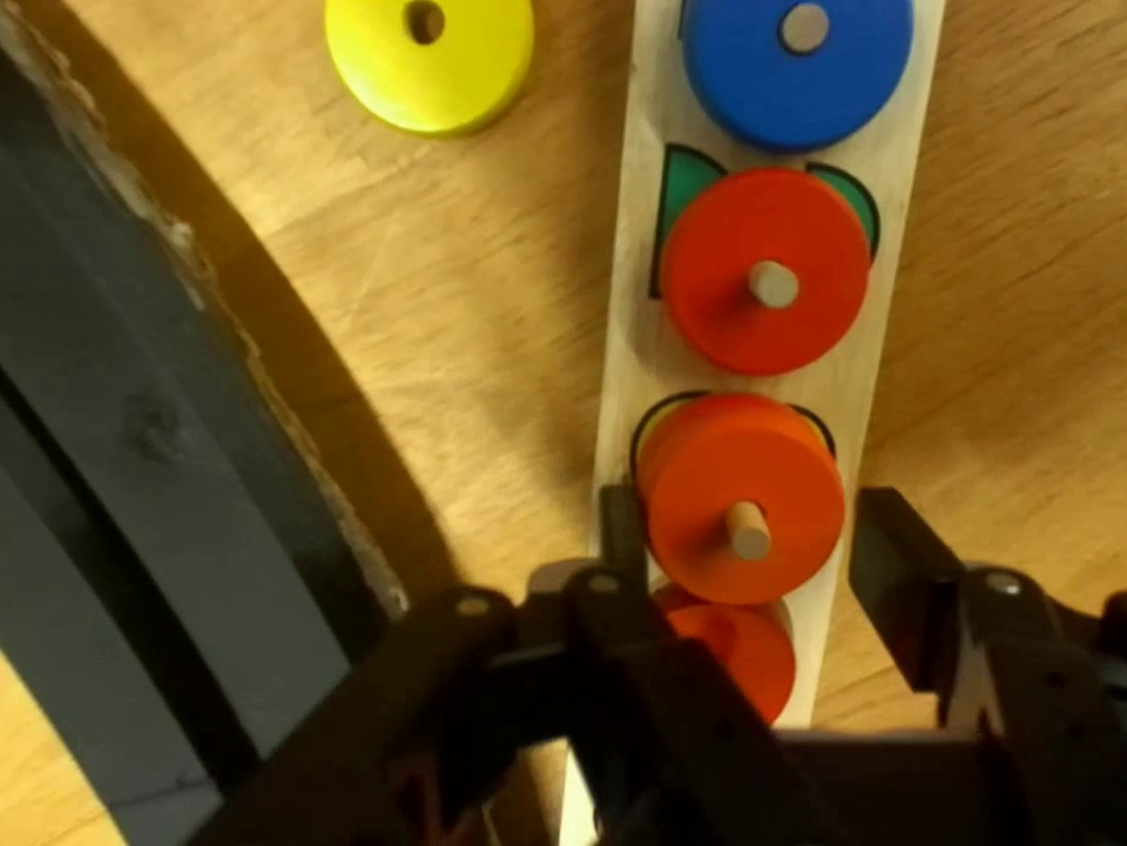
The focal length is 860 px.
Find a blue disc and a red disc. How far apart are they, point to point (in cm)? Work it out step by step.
Blue disc: at (769, 94), depth ≈ 14.5 cm
Red disc: at (723, 295), depth ≈ 15.4 cm
Gap in the image plane ≈ 3.3 cm
Depth gap = 15.4 − 14.5 = 0.9 cm
Distance = √(gap in the image plane² + depth gap²) = √(3.3² + 0.9²) = 3.4 cm
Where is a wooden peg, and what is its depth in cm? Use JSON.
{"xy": [748, 531], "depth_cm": 15.0}
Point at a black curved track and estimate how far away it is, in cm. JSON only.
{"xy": [160, 388], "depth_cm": 14.1}
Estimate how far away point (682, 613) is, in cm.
17.2
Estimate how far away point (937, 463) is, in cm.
19.0
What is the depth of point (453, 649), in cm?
10.8
